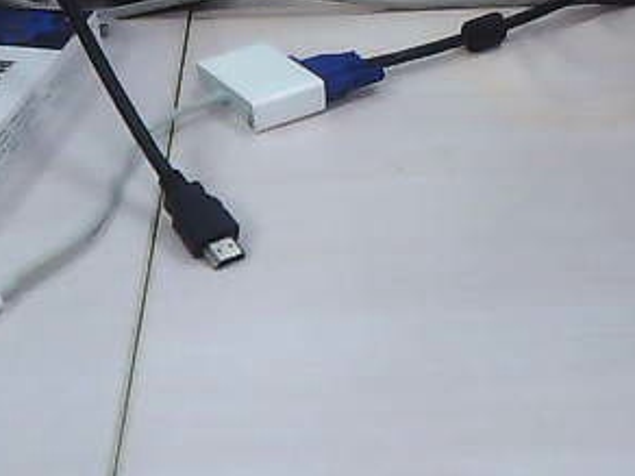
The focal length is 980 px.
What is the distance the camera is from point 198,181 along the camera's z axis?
413 millimetres

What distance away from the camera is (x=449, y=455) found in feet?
0.920

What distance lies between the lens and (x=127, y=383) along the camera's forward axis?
0.308 metres

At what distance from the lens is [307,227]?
383mm

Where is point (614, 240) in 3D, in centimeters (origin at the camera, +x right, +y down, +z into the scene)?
(11.1, 0.1, 37.1)

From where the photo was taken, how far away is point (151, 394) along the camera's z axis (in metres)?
0.304

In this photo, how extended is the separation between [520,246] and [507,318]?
44 mm

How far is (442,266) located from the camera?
359mm

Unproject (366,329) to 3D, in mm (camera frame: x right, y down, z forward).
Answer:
(16, 31, 329)

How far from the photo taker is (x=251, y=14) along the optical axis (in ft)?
1.862

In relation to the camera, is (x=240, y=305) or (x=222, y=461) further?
(x=240, y=305)

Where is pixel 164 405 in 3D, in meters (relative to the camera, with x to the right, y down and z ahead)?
(-0.047, 0.051, 0.299)

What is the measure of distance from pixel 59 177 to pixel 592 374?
233 mm

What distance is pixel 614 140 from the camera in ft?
1.433

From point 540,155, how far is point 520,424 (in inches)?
6.58

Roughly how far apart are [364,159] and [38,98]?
0.485 ft

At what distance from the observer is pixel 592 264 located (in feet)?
1.177

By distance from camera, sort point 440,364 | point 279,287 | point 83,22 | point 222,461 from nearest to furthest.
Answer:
point 222,461, point 440,364, point 279,287, point 83,22

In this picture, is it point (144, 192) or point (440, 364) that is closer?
point (440, 364)

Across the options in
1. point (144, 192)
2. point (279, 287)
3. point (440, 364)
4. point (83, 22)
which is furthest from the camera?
point (83, 22)

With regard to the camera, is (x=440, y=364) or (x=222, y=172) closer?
(x=440, y=364)

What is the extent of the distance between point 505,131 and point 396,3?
0.507 ft

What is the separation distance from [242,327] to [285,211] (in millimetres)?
75
